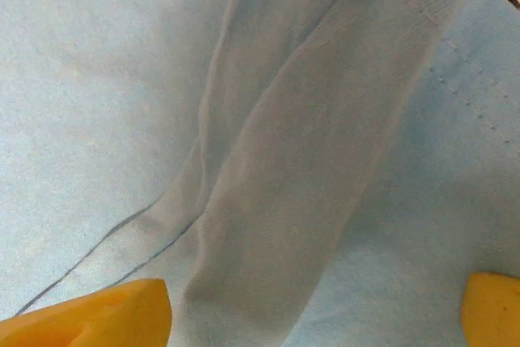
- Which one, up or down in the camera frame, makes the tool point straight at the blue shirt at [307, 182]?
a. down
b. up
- b
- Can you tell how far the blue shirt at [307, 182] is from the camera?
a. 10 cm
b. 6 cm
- a
